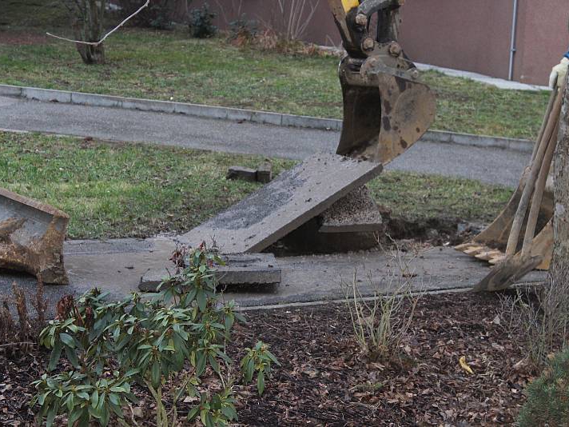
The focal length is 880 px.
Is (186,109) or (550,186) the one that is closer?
(550,186)

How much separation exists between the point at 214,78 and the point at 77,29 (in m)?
3.14

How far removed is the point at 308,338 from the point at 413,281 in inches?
60.1

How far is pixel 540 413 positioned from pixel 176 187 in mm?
5581

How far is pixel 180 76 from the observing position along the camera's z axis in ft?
51.0

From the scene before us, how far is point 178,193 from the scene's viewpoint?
857 cm

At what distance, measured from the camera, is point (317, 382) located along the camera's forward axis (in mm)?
4597

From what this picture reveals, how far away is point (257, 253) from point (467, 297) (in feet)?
4.93

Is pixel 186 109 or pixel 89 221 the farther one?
pixel 186 109

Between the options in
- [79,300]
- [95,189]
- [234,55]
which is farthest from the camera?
[234,55]

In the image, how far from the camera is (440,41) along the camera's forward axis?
19.2m

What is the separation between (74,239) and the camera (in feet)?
23.2

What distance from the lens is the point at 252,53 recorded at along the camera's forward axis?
18.8 m

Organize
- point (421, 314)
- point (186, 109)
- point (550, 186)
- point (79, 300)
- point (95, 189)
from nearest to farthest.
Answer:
point (79, 300) < point (421, 314) < point (550, 186) < point (95, 189) < point (186, 109)

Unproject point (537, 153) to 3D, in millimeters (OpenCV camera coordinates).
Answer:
(1835, -438, 6342)

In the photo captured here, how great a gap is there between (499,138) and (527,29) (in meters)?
5.54

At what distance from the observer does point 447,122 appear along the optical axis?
13.2 meters

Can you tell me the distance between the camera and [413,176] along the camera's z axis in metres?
10.1

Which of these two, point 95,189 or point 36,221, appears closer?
point 36,221

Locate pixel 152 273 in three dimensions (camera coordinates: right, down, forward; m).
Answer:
(-0.89, 0.40, 5.90)

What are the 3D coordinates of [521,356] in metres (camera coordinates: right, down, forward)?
(1.38, 0.83, 5.08)

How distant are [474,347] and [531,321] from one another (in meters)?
0.42

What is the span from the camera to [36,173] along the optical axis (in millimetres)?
8779
